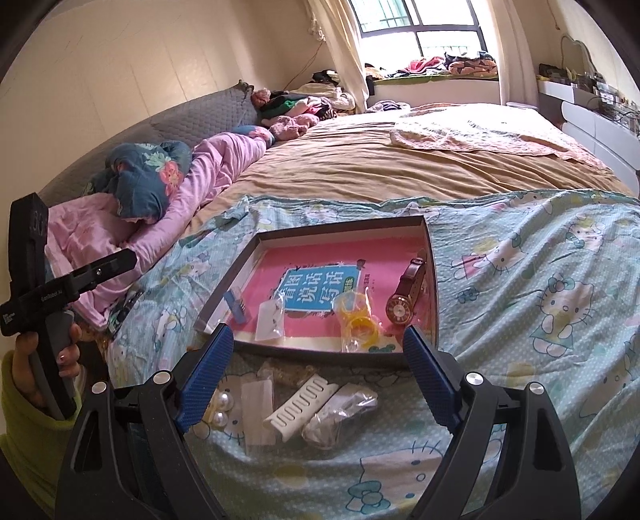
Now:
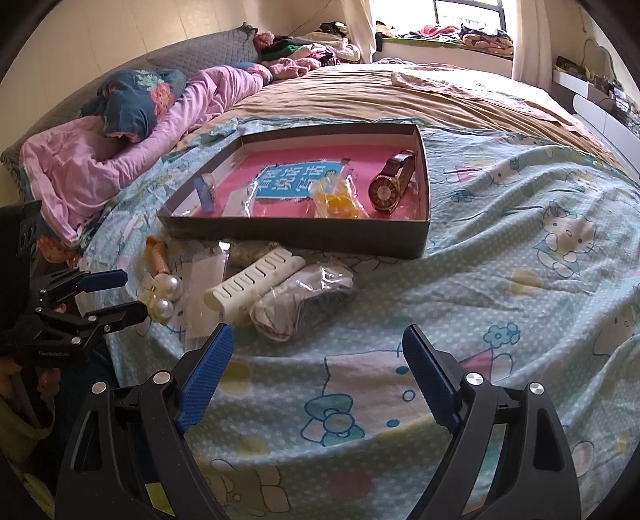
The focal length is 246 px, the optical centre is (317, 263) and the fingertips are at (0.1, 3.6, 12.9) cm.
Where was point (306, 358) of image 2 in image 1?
[346, 459]
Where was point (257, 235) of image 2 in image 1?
[293, 357]
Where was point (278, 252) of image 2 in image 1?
[316, 380]
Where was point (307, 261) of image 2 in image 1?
[340, 383]
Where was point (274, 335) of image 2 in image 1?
[321, 446]
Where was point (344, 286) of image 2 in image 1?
[371, 406]
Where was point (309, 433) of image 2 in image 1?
[352, 506]
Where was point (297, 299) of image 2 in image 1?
[336, 421]
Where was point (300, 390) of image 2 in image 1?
[343, 480]
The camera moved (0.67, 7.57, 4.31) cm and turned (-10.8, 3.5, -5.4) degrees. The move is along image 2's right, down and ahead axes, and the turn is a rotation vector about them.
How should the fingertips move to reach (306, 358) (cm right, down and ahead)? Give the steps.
In image 1: (346, 459)
Lens distortion: too large to triangulate
Depth by eye: about 14.3 cm
Right of the camera: about -0.7 cm
Down from the camera: about 5.8 cm
From the fingertips = (right, down, depth) - fingertips = (-0.7, 5.8, 14.3) - (0.1, 3.6, 12.9) = (-0.8, 2.2, 1.4) cm
Would closing now pinch that exact spot? no
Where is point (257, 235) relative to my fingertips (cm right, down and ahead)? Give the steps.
In image 1: (293, 357)
Lens distortion: too large to triangulate
Depth by eye: about 21.9 cm
Right of the camera: about -5.5 cm
Down from the camera: about -2.6 cm
From the fingertips = (right, down, depth) - fingertips = (-5.5, -2.6, 21.9) - (0.1, 3.6, 12.9) = (-5.6, -6.2, 9.0) cm
Would closing now pinch that exact spot? no
